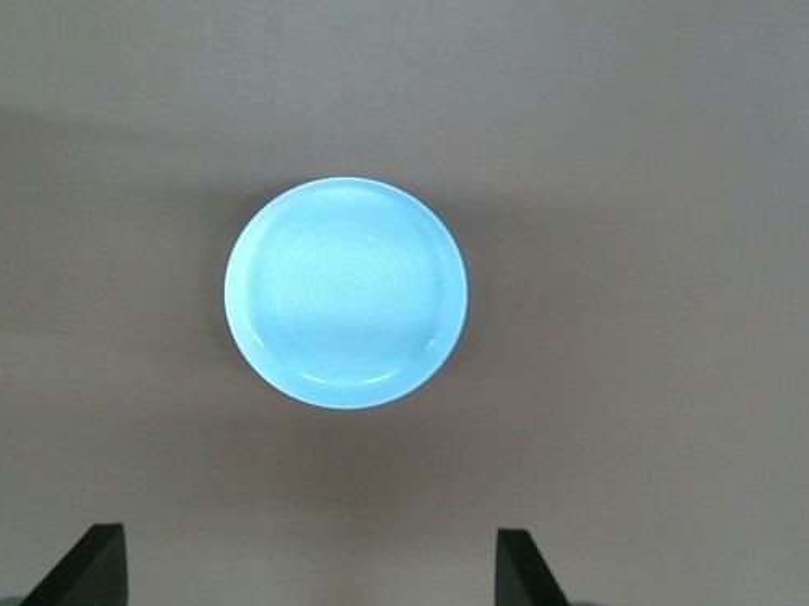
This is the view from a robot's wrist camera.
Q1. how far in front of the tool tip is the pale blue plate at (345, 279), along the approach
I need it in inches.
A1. 13.4in along the approach axis.

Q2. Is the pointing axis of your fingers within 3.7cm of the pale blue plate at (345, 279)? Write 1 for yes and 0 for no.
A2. 0

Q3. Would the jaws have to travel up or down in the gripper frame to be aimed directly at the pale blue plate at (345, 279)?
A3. Move up.

